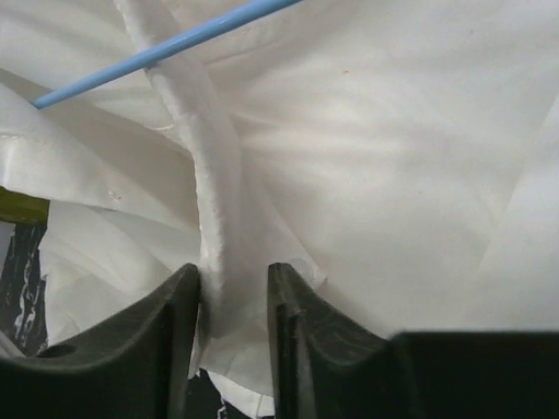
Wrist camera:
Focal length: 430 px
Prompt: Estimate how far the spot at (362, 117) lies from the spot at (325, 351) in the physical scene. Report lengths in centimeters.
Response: I get 18 centimeters.

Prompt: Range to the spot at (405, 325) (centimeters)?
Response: About 21 centimeters from the camera.

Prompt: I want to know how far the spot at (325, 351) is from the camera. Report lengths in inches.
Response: The depth is 3 inches.

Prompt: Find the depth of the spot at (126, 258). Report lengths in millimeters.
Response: Close to 351 millimeters.

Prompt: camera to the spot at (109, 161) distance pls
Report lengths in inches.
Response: 7 inches.

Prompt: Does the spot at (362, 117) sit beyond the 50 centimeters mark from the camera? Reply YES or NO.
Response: NO

